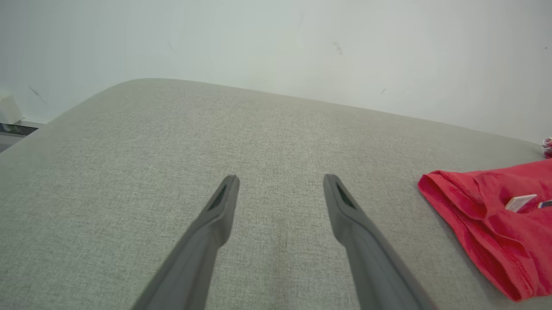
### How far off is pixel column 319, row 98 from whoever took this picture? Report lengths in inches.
Around 24.4 inches

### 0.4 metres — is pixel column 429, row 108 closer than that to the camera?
Nope

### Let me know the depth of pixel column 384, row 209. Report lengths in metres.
Around 0.204 metres

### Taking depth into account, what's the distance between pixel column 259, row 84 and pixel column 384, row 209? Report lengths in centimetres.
Around 50.5 centimetres

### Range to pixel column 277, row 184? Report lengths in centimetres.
Around 20.9 centimetres

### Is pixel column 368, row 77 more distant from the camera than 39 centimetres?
Yep

